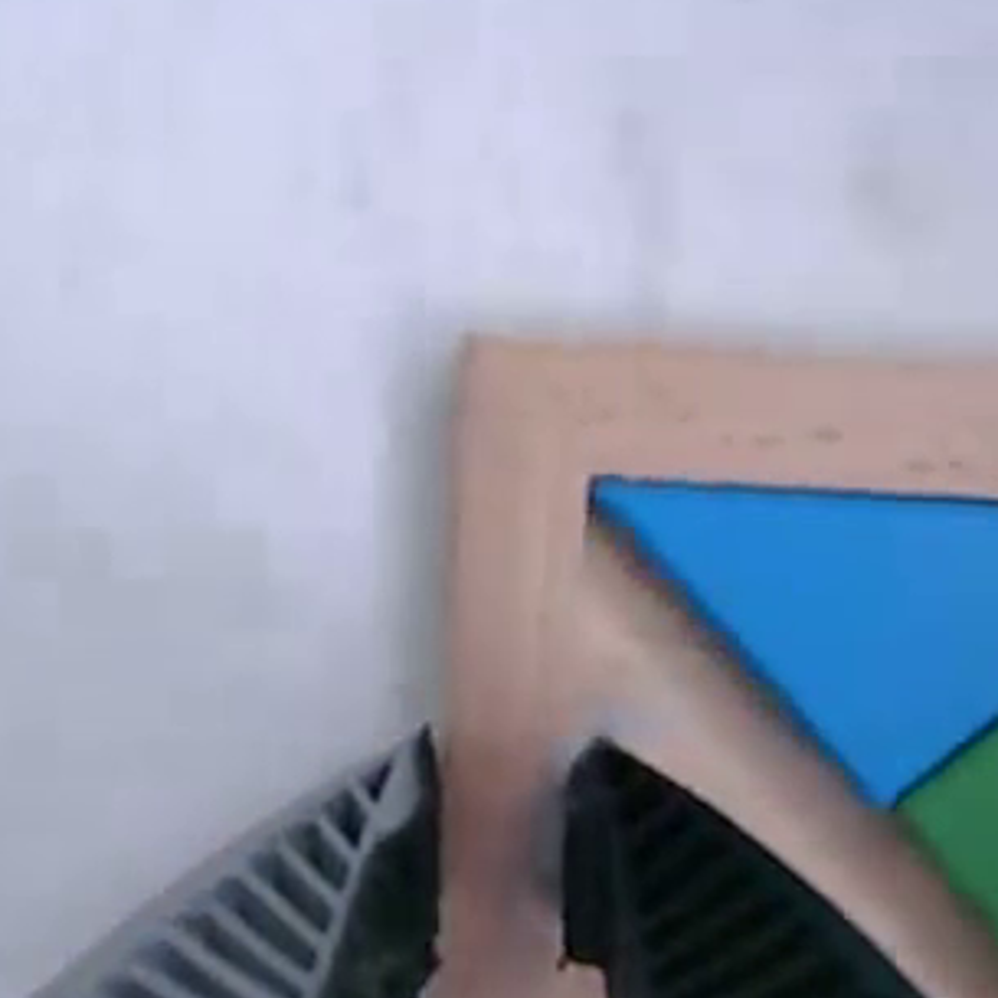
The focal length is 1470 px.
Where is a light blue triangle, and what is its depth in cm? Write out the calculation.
Location: (898, 623)
Edges: (888, 807), (907, 499)
Apparent size = sqrt((907 - 888)^2 + (807 - 499)^2) = 309 px
Actual size ≈ 2.4 cm
Distance = focal length * actual size / apparent size = 1470 * 2.4 / 309 = 11.4 cm
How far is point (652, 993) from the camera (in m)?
0.096
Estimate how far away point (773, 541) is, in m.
0.111
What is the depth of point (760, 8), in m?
0.108
